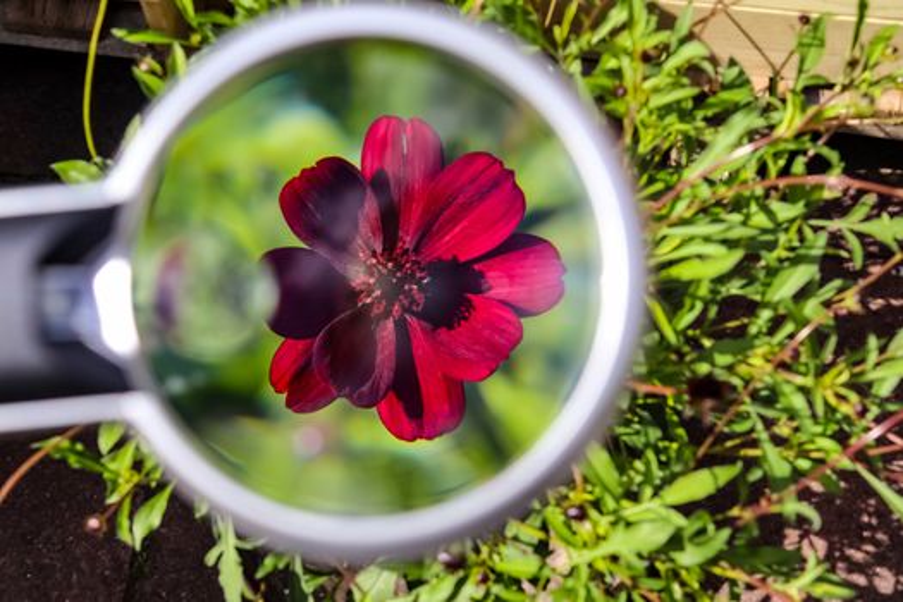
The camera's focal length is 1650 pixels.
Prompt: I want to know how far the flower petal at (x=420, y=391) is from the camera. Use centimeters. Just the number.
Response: 25.3

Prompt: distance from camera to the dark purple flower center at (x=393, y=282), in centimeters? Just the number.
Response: 26.1

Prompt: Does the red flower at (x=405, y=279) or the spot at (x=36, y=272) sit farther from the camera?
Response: red flower at (x=405, y=279)

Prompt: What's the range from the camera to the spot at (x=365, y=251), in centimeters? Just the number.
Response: 26.1

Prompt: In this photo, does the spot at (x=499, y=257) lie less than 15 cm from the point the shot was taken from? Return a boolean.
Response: False

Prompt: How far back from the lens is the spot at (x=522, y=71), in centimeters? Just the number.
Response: 18.2

